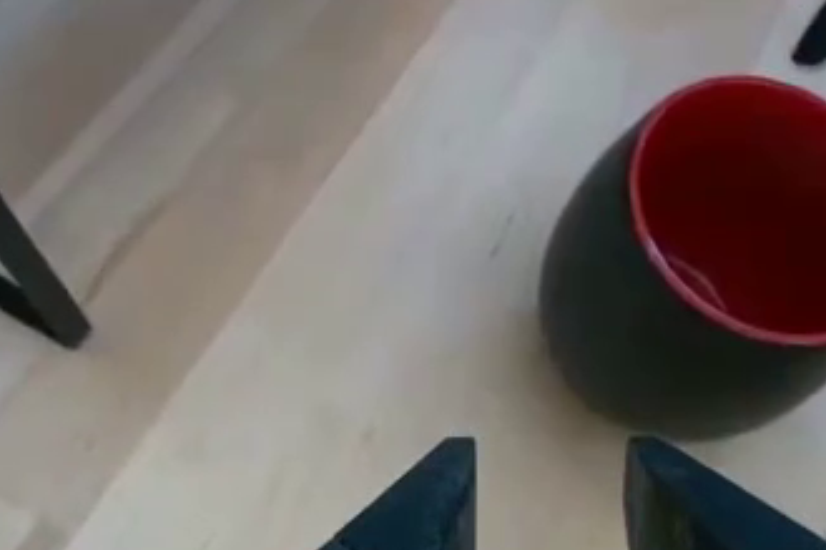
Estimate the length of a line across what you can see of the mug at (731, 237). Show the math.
True size ≈ 9.7 cm
Edges: (680, 92), (792, 407)
Size in pixels = sqrt((792 - 680)^2 + (407 - 92)^2) = 334 px
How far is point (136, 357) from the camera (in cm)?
29.1
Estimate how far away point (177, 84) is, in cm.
33.8
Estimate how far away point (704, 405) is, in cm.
24.0
